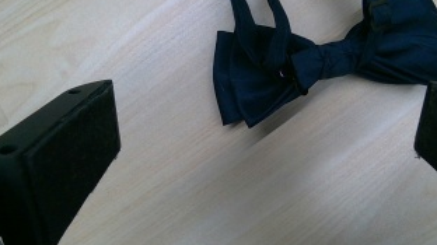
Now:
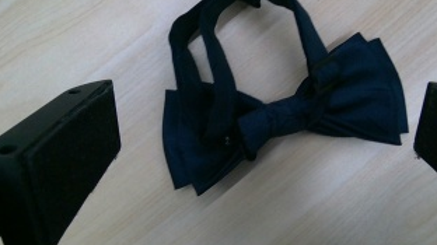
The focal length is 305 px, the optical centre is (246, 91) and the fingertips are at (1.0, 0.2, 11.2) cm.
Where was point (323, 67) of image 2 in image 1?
[379, 8]
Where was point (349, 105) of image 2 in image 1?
[398, 50]
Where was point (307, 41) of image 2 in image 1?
out of view
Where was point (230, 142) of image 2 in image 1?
[284, 75]
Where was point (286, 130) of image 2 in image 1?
[337, 70]
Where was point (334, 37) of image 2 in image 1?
out of view
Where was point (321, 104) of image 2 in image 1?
[372, 47]
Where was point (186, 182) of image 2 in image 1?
[237, 117]
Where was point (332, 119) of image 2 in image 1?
[382, 61]
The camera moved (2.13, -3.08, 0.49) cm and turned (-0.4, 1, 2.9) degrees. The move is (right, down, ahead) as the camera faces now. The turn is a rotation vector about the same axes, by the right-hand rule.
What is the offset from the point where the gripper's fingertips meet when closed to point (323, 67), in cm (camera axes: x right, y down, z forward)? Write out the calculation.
Same point in image 1: (379, 8)
Lens distortion: small
Corrected for the turn = (379, 8) rotated by (0.4, -1, -2.9) degrees = (369, 0)
Parallax in y = 0 - 67 = -67 px
Pixels from centre = 0 - 91 = -91 px
Depth = (focal length × move down - pixels from centre × move ahead) / parallax = (305 × (-3.08) - (-91) × 0.49) / (-67) = (-939.4 - (-44.59)) / (-67) = -894.81 / (-67) = 13.4 cm
Right of the camera = (x - centre x) × depth / focal length = (323 - 246) × 13.4 / 305 = 3.4 cm
Down from the camera = (y - centre y) × depth / focal length = (67 - 91) × 13.4 / 305 = -1.1 cm
Offset = (right, down, depth) - fingertips = (3.4, -1.1, 13.4) - (1.0, 0.2, 11.2) = (2.4, -1.3, 2.2) cm
Between the fingers? no
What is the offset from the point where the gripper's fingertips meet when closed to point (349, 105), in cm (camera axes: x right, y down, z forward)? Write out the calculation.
Same point in image 1: (398, 50)
Lens distortion: small
Corrected for the turn = (398, 50) rotated by (0.4, -1, -2.9) degrees = (389, 41)
Parallax in y = 41 - 105 = -64 px
Pixels from centre = 41 - 91 = -50 px
Depth = (focal length × move down - pixels from centre × move ahead) / parallax = (305 × (-3.08) - (-50) × 0.49) / (-64) = (-939.4 - (-24.5)) / (-64) = -914.9 / (-64) = 14.3 cm
Right of the camera = (x - centre x) × depth / focal length = (349 - 246) × 14.3 / 305 = 4.8 cm
Down from the camera = (y - centre y) × depth / focal length = (105 - 91) × 14.3 / 305 = 0.7 cm
Offset = (right, down, depth) - fingertips = (4.8, 0.7, 14.3) - (1.0, 0.2, 11.2) = (3.8, 0.5, 3.1) cm
Between the fingers? no
